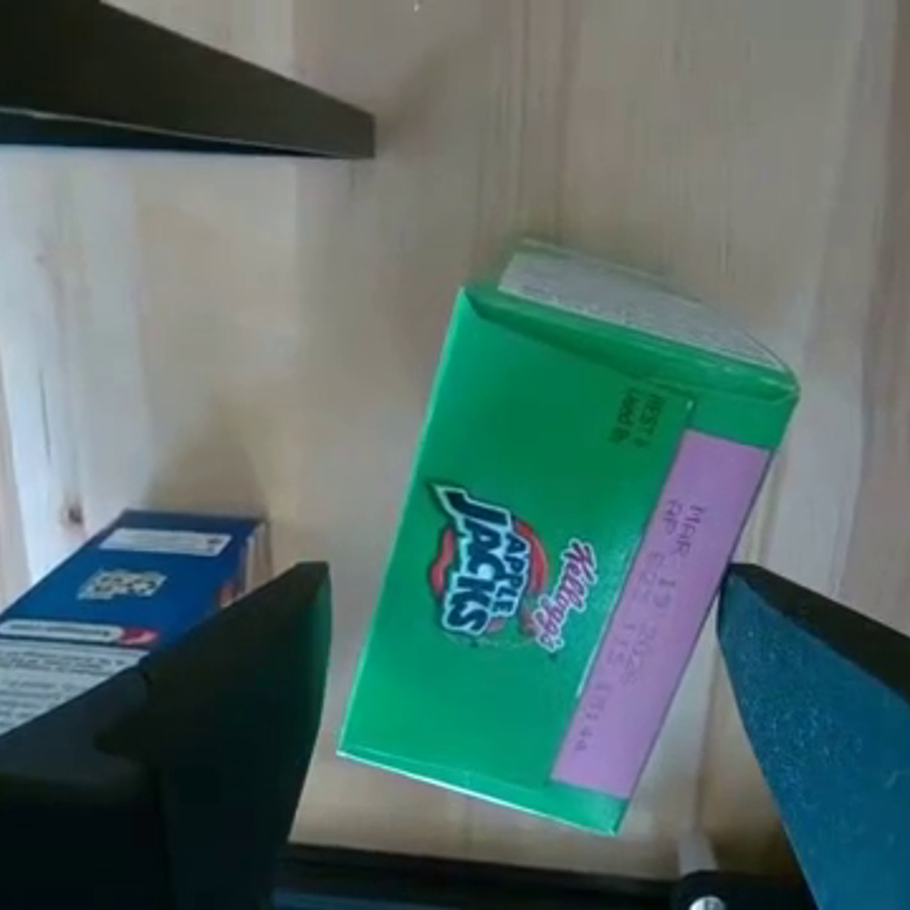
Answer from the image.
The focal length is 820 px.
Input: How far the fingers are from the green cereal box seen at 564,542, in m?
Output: 0.009 metres.
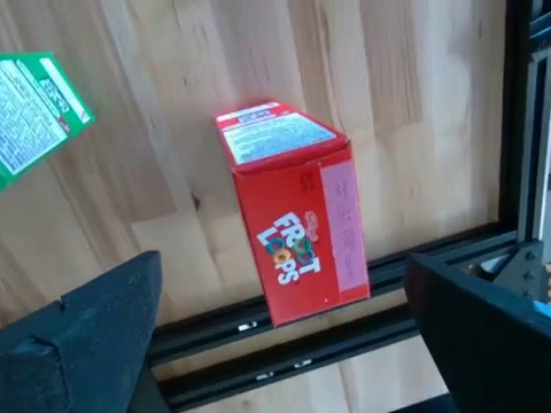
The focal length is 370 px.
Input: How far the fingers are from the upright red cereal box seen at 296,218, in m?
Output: 0.027 metres.
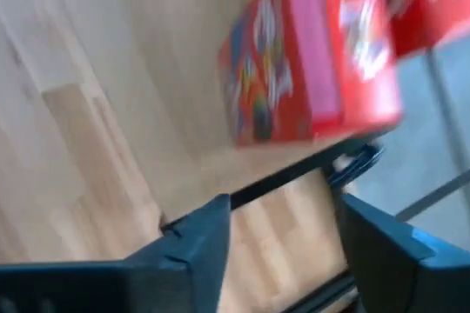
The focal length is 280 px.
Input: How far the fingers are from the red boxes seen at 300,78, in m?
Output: 0.049 metres.
